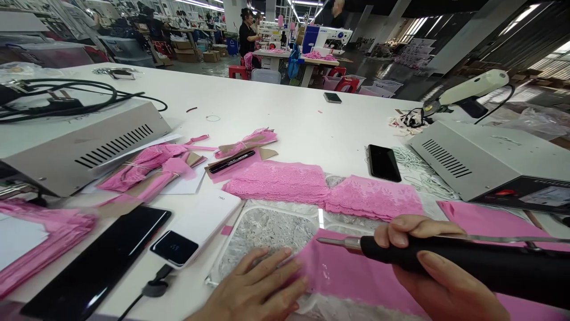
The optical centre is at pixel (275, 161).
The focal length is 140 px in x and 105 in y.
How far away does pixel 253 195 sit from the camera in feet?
0.933

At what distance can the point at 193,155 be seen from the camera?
35.7cm

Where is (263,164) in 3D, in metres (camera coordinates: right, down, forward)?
(-0.029, 0.010, 0.340)

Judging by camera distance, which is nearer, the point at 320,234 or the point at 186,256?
the point at 186,256

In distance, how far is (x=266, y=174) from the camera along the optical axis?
310 millimetres

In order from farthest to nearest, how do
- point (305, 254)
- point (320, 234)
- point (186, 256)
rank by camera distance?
1. point (320, 234)
2. point (305, 254)
3. point (186, 256)

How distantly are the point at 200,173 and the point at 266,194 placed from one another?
6.77 inches

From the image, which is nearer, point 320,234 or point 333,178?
point 320,234

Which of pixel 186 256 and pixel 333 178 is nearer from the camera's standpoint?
pixel 186 256

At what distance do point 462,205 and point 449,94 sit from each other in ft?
2.325

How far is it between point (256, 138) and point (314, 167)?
19.4 centimetres

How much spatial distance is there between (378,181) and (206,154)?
443 mm

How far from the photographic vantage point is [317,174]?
326 millimetres

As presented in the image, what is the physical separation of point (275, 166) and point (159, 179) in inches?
9.47

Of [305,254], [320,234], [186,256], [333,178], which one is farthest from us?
[333,178]

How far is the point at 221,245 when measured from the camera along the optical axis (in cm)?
23.1

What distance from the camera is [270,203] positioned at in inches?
11.16

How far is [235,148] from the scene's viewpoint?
0.371 m

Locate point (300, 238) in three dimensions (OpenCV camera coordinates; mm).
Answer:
(45, 179, 241)

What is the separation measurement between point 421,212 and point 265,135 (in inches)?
17.02

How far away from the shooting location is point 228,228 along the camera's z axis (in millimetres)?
249

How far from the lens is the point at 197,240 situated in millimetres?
211

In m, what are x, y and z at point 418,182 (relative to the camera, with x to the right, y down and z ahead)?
(0.405, 0.080, 0.395)
